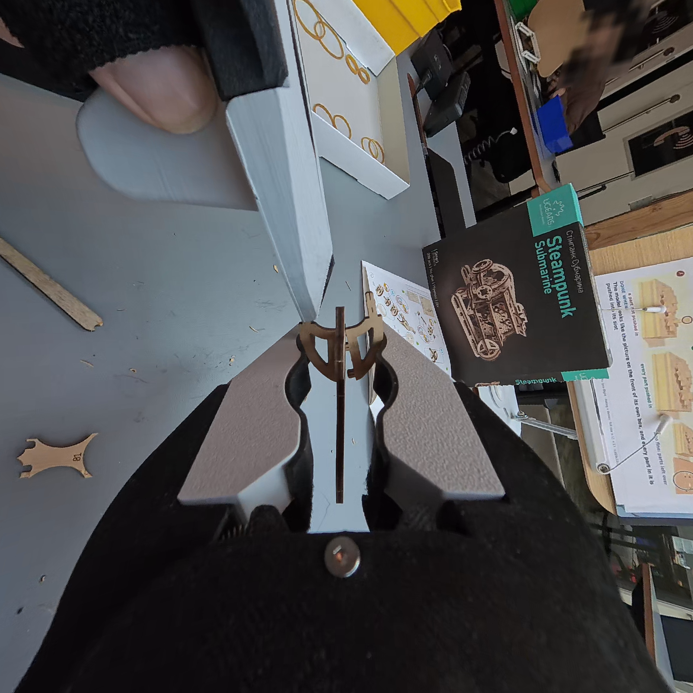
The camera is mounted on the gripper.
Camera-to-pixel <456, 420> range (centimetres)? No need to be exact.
8cm.
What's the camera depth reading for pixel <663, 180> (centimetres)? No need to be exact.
The camera is 316cm from pixel <663, 180>.
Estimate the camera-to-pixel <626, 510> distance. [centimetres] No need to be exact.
It's roughly 37cm from the lens.
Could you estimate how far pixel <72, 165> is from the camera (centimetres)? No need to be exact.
Roughly 16cm from the viewpoint.
